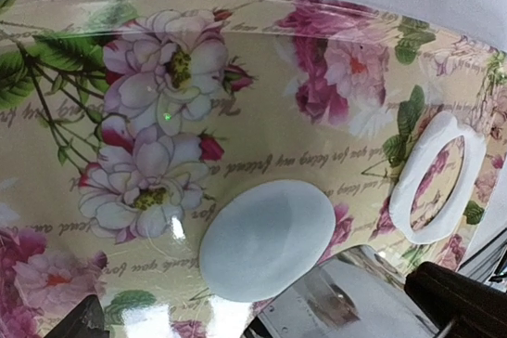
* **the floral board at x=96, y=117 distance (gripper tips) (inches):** 3
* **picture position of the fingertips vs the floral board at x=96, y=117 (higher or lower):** lower
